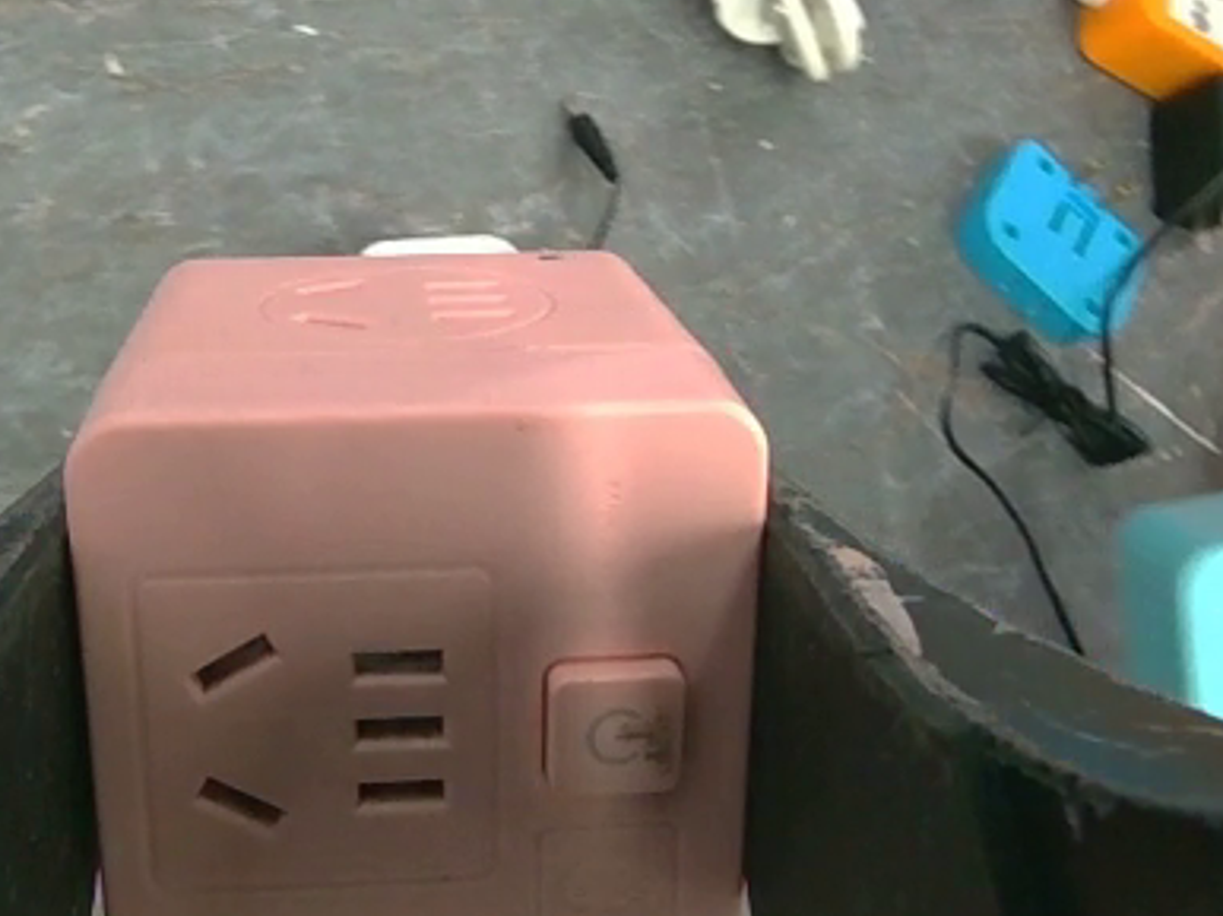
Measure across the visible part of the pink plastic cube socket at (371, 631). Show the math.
Actual span ≈ 5.7 cm
Opposite edges: (84, 639), (752, 621)
Span in the image = √((752 - 84)² + (639 - 621)²) = 668 px
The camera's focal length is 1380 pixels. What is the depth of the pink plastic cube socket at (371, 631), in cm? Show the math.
Depth = focal length × actual span / span in the image = 1380 × 5.7 / 668 = 11.8 cm
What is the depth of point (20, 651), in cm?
10.1
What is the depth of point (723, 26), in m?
0.455
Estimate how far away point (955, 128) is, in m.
0.498
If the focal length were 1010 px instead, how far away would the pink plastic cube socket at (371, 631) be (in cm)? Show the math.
Depth = focal length × actual span / span in the image = 1010 × 5.7 / 668 = 8.6 cm
